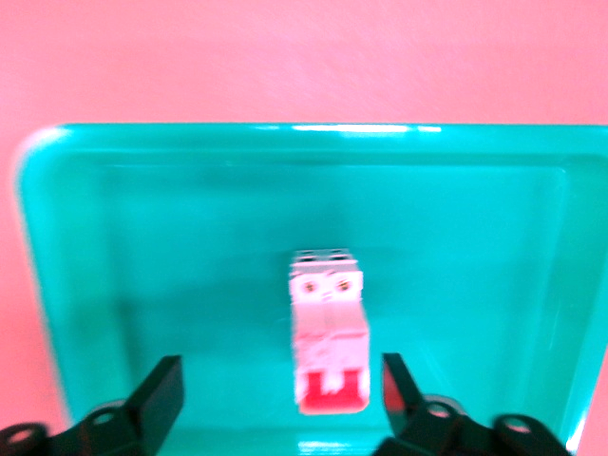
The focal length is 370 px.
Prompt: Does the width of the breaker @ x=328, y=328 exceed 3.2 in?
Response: Nope

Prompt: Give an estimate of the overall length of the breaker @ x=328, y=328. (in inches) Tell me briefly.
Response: The estimated length of the breaker @ x=328, y=328 is 3.4 in.

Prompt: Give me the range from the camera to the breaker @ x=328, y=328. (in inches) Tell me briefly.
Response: From the viewpoint of this photo, the breaker @ x=328, y=328 is 6.9 in away.

